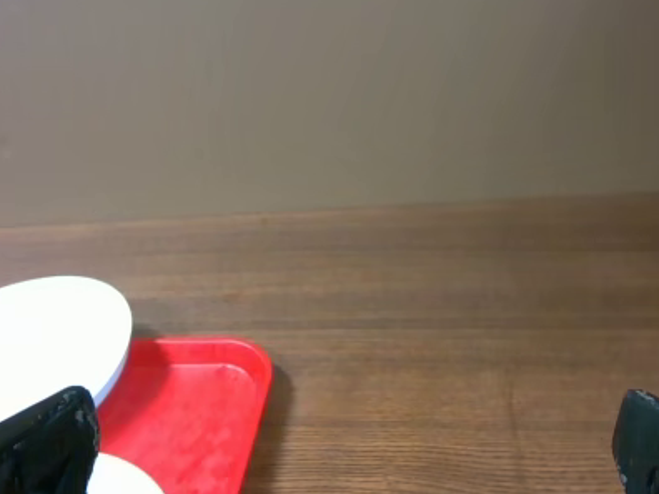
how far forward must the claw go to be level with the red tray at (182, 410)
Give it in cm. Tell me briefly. Roughly 19.6 cm ahead of the tips.
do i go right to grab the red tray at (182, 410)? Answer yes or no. No.
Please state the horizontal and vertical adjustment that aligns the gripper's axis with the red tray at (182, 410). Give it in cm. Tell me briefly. Shift 11.6 cm to the left and 19.2 cm down.
